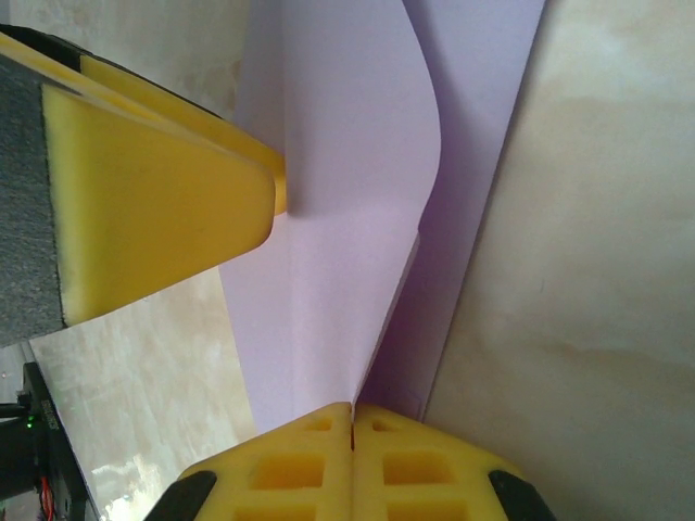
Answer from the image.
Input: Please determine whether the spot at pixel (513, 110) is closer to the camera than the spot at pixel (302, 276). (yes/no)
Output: yes
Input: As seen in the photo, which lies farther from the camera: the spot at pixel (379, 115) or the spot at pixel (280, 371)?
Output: The spot at pixel (280, 371) is farther.
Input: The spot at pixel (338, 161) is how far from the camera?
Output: That's 10.0 cm.
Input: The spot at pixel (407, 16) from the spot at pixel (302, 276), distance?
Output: roughly 6.4 cm
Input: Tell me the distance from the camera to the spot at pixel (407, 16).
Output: Estimated at 8.6 cm.
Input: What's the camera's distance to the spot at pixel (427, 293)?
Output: Looks like 8.8 cm.
